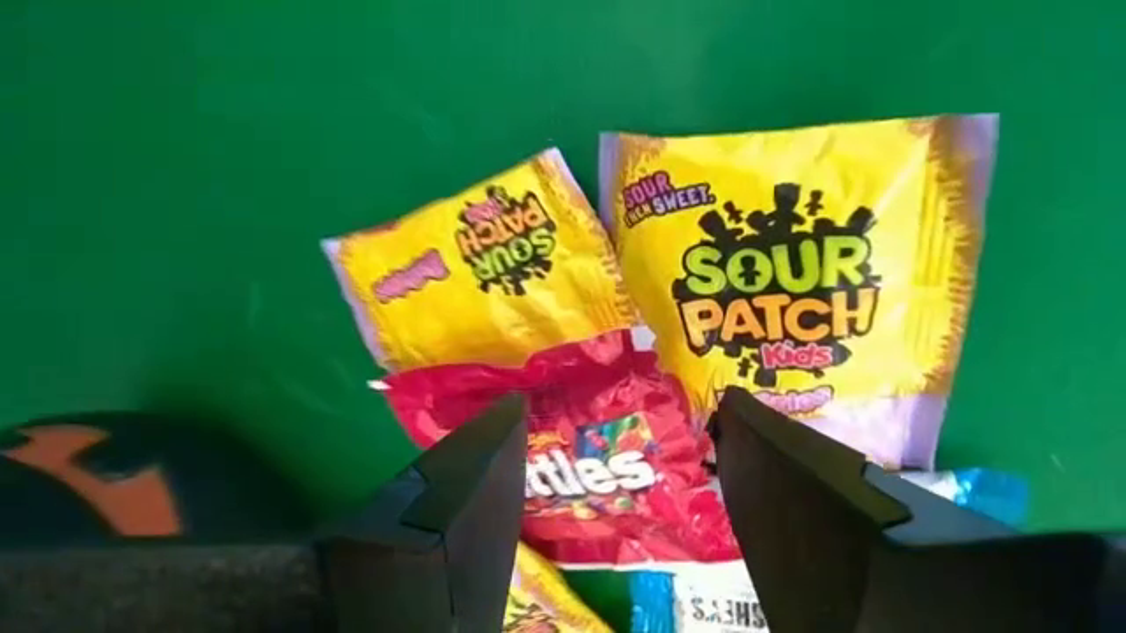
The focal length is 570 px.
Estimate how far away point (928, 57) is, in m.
0.103
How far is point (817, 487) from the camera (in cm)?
6.9
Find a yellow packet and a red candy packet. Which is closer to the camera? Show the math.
Yellow packet: pixel (799, 231), depth ≈ 11.0 cm
Red candy packet: pixel (623, 507), depth ≈ 14.0 cm
Depths: 11.0 < 14.0
Closer: yellow packet
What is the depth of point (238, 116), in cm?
15.0
